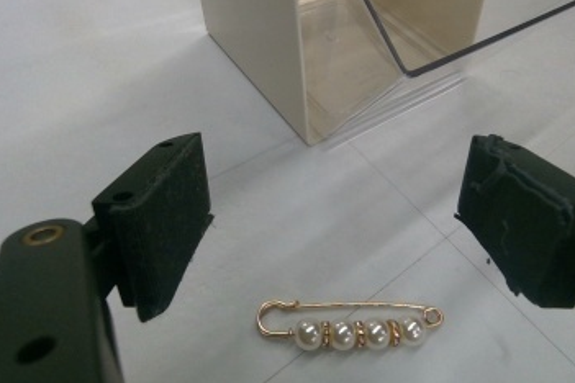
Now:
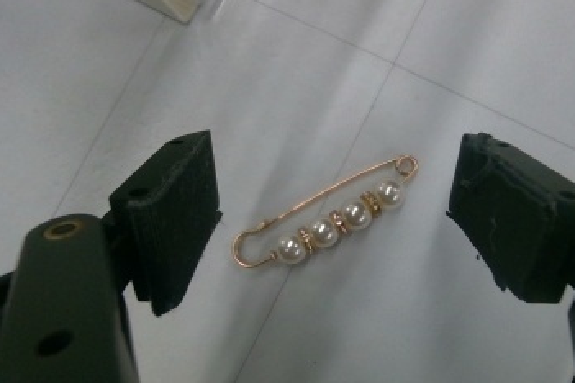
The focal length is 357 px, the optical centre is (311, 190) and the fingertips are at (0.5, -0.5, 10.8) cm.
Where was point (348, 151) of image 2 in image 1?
[387, 283]
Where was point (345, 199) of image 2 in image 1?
[372, 317]
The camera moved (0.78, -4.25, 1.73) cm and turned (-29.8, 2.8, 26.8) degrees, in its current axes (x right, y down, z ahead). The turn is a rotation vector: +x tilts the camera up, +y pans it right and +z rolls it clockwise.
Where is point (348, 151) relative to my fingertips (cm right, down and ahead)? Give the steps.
In image 1: (387, 283)
Lens distortion: small
Without the rotation = (387, 283) rotated by (29.8, -2.8, -26.8) degrees = (361, 58)
Disparity in y = 58 − 151 = -93 px
Pixels from centre = 58 − 190 = -132 px
Depth = (focal length × move down − pixels from centre × move ahead) ÷ disparity = (357 × (-4.25) − (-132) × 1.73) ÷ (-93) = (-1517.25 − (-228.36)) ÷ (-93) = -1288.89 ÷ (-93) = 13.9 cm
Right of the camera = (x − centre x) × depth ÷ focal length = (348 − 311) × 13.9 ÷ 357 = 1.4 cm
Down from the camera = (y − centre y) × depth ÷ focal length = (151 − 190) × 13.9 ÷ 357 = -1.5 cm
Offset = (right, down, depth) − fingertips = (1.4, -1.5, 13.9) − (0.5, -0.5, 10.8) = (0.9, -1.0, 3.1) cm
If I closed now, would that point be between the fingertips? no
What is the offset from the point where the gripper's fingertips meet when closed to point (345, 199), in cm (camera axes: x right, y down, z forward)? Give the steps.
In image 1: (372, 317)
Lens distortion: small
Without the rotation = (372, 317) rotated by (29.8, -2.8, -26.8) degrees = (359, 96)
Disparity in y = 96 − 199 = -103 px
Pixels from centre = 96 − 190 = -94 px
Depth = (focal length × move down − pixels from centre × move ahead) ÷ disparity = (357 × (-4.25) − (-94) × 1.73) ÷ (-103) = (-1517.25 − (-162.62)) ÷ (-103) = -1354.63 ÷ (-103) = 13.2 cm
Right of the camera = (x − centre x) × depth ÷ focal length = (345 − 311) × 13.2 ÷ 357 = 1.3 cm
Down from the camera = (y − centre y) × depth ÷ focal length = (199 − 190) × 13.2 ÷ 357 = 0.3 cm
Offset = (right, down, depth) − fingertips = (1.3, 0.3, 13.2) − (0.5, -0.5, 10.8) = (0.8, 0.8, 2.4) cm
If I closed now, would that point be between the fingertips? no
